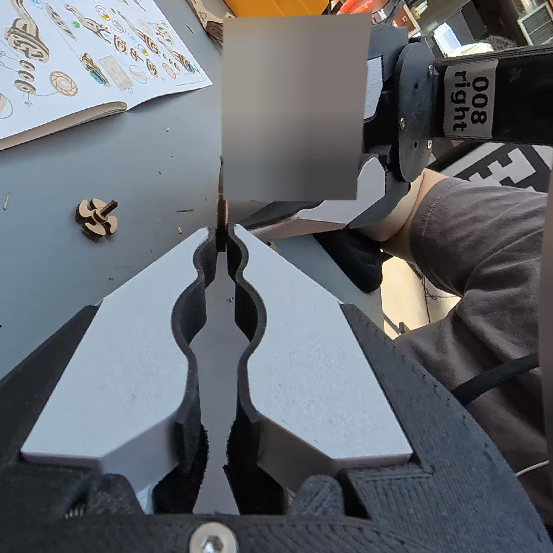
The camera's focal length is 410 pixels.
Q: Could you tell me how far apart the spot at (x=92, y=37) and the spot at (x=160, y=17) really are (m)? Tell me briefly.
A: The spot at (x=160, y=17) lies at a distance from the spot at (x=92, y=37) of about 0.129 m.
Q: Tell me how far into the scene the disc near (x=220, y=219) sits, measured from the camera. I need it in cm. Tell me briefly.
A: The camera sees the disc near (x=220, y=219) at a depth of 13.9 cm.
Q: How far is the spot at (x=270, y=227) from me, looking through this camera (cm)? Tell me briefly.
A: The depth of the spot at (x=270, y=227) is 16.7 cm.
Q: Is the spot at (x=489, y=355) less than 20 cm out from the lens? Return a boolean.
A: false
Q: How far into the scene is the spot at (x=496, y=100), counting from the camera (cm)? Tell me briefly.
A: The spot at (x=496, y=100) sits 22.4 cm from the camera.
